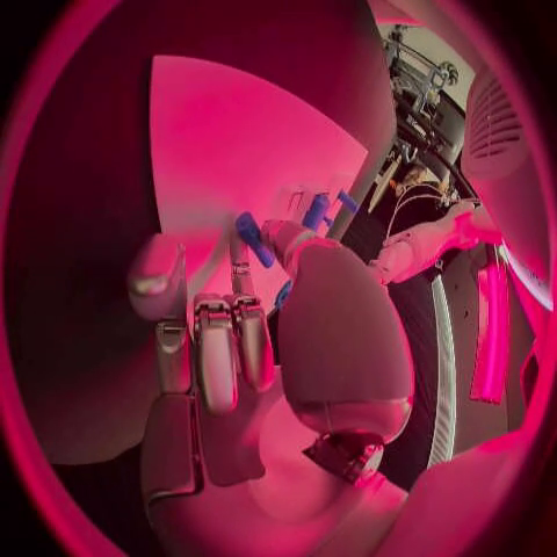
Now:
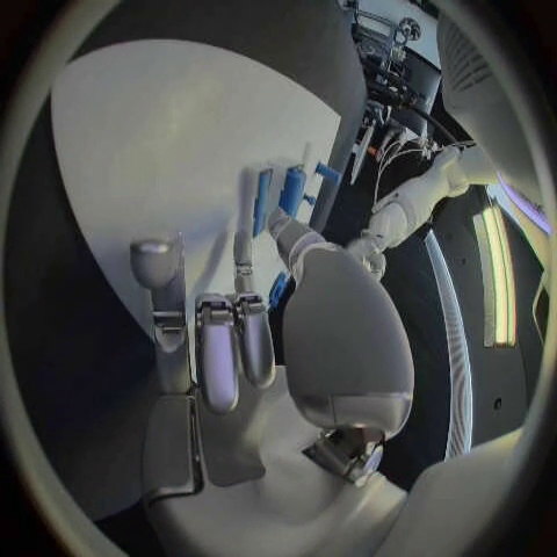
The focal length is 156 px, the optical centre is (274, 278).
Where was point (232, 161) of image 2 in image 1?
[273, 180]
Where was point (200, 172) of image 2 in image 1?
[249, 183]
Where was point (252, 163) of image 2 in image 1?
[287, 183]
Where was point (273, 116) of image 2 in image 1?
[310, 148]
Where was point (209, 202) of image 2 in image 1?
[250, 208]
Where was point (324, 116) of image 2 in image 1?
[352, 151]
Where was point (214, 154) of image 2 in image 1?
[261, 172]
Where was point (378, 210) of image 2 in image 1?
[389, 244]
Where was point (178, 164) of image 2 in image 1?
[235, 173]
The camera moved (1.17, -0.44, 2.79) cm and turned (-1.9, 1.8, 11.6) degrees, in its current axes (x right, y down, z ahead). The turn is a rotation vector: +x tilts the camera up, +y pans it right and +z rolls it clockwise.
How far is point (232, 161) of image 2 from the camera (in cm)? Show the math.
Match in image 1: (273, 180)
Lens distortion: too large to triangulate
Depth by eye ≈ 10.3 cm
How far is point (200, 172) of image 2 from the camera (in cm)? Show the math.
Match in image 1: (249, 183)
Lens distortion: too large to triangulate
Depth by eye ≈ 8.5 cm
